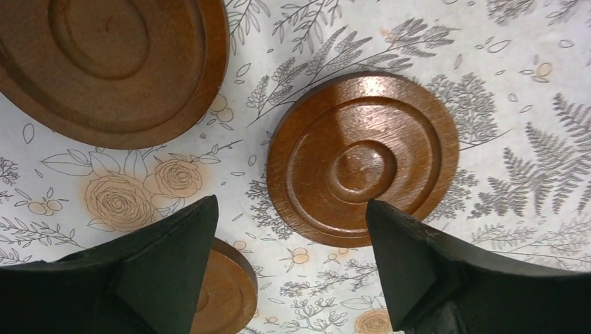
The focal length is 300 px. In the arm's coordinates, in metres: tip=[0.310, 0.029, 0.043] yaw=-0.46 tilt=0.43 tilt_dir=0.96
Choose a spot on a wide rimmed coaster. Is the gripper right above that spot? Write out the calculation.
Wide rimmed coaster: pixel (226, 305)
Spot straight below the gripper: (290, 186)
Offset right in the picture ≈ -0.046 m
Offset up in the picture ≈ -0.101 m
Picture right, in the arm's axes = (cos(yaw), sin(yaw)) = (cos(-0.46), sin(-0.46)) = (0.896, -0.444)
Picture up, in the arm's axes = (-sin(yaw), cos(yaw)) = (0.444, 0.896)
Move = offset right × picture right + offset up × picture up = -0.046 × (0.896, -0.444) + (-0.101) × (0.444, 0.896) = (-0.086, -0.070) m
Target = tip + move = (0.310, 0.029) + (-0.086, -0.070) = (0.224, -0.041) m
Length of the move = √((-0.086)² + (-0.070)²) = 0.111 m
Lined up (within 0.02 m)? 0.111 ≥ 0.02, so no
